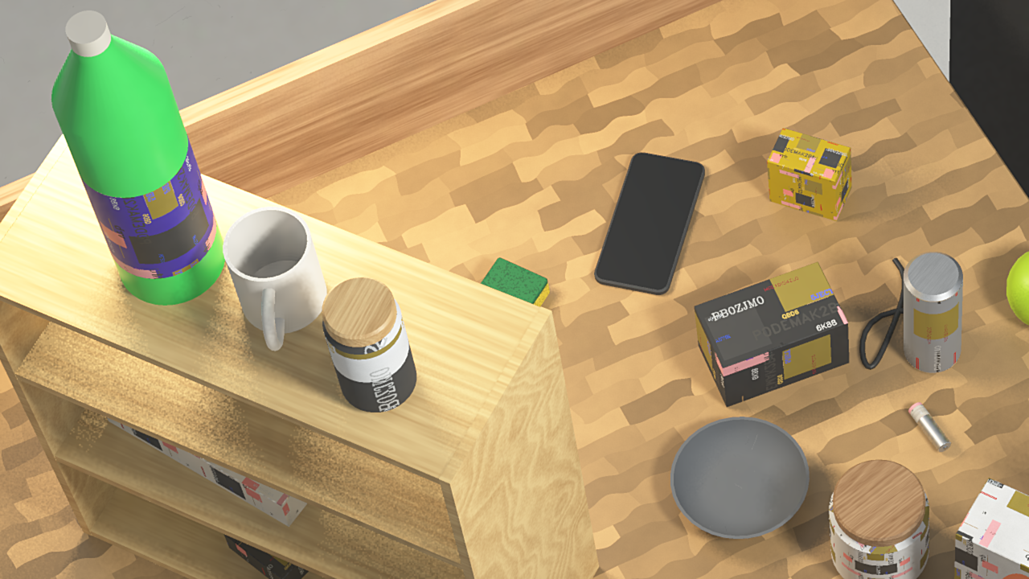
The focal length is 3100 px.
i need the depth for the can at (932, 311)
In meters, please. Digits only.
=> 2.78
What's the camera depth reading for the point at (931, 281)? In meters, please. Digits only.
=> 2.77
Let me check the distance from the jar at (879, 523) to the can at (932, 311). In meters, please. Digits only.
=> 0.21
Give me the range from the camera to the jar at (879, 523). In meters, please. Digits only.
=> 2.68
